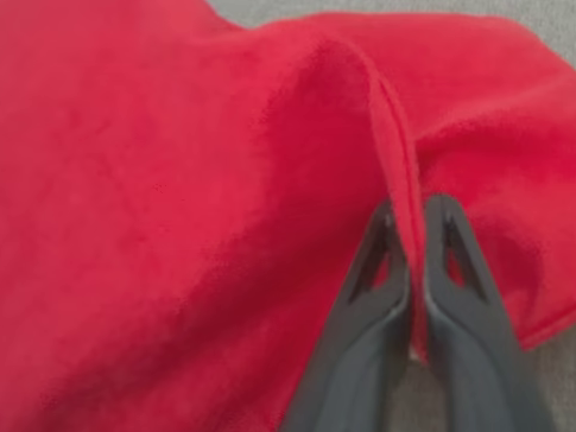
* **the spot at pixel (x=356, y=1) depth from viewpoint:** 9.0 in
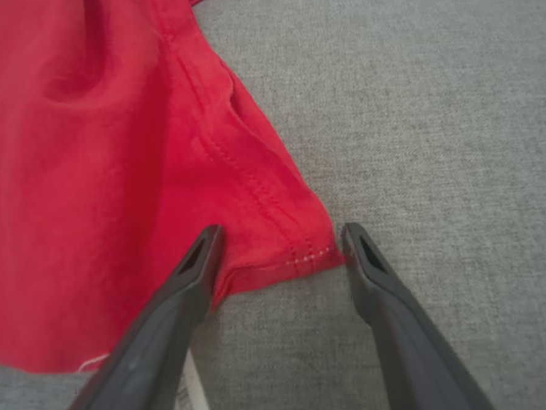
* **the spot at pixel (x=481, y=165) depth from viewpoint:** 3.9 in
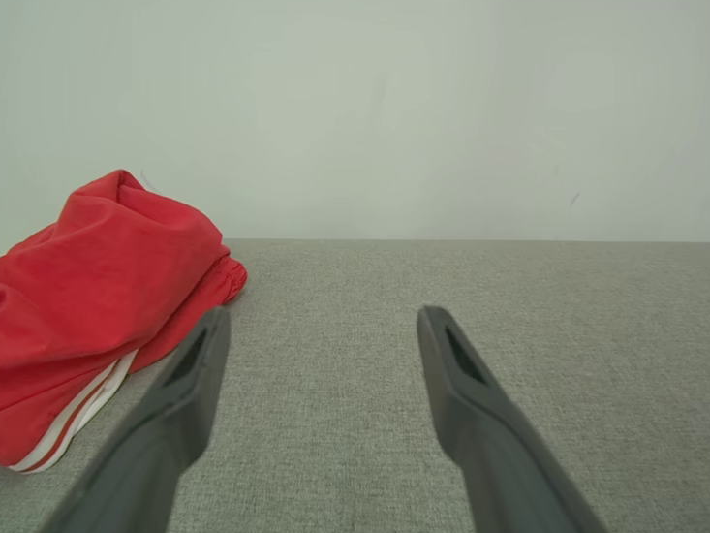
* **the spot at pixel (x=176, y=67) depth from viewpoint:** 21.8 in
